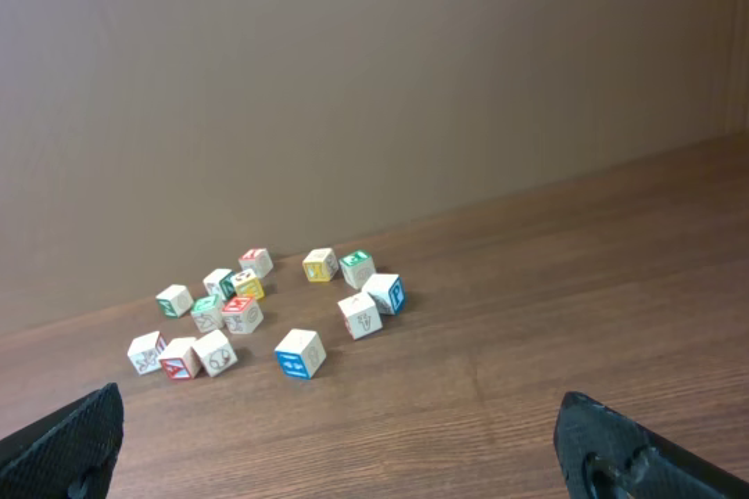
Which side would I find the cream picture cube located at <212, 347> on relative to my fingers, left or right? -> left
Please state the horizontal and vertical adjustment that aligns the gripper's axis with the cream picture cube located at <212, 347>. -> 12.5 cm to the left, then 19.8 cm down
